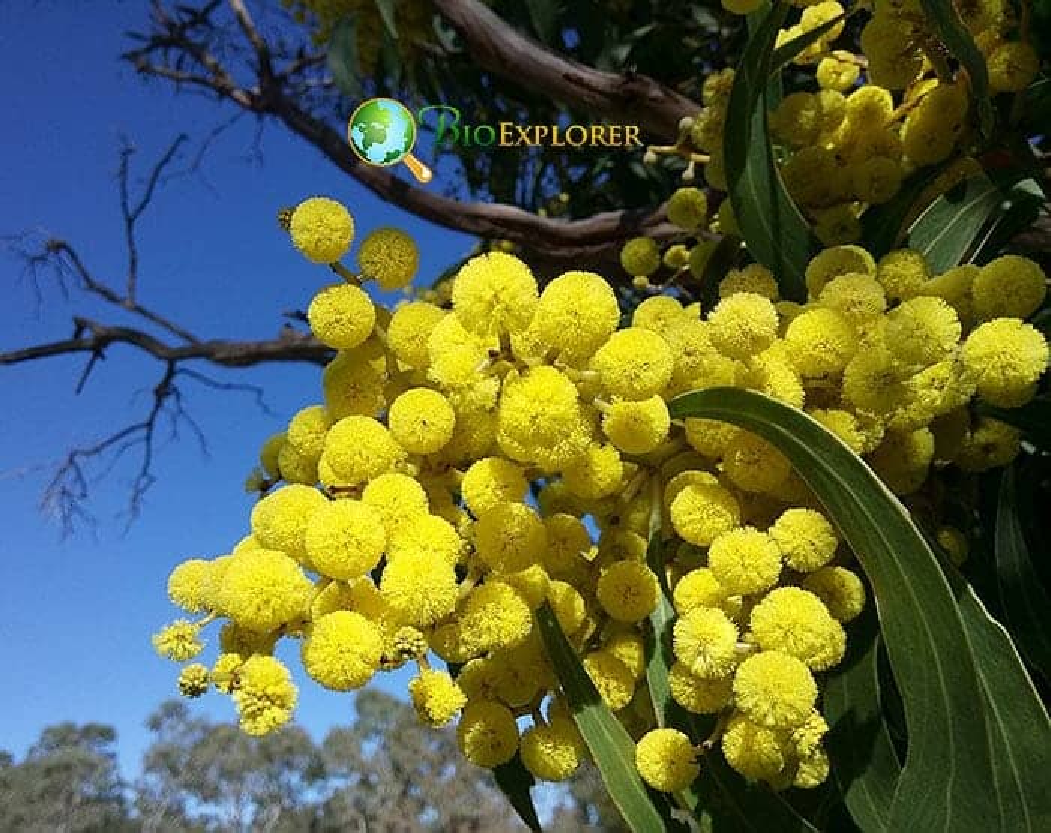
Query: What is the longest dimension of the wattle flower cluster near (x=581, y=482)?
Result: 9.4 centimetres
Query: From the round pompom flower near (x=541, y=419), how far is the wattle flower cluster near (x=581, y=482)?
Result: 1.4 centimetres
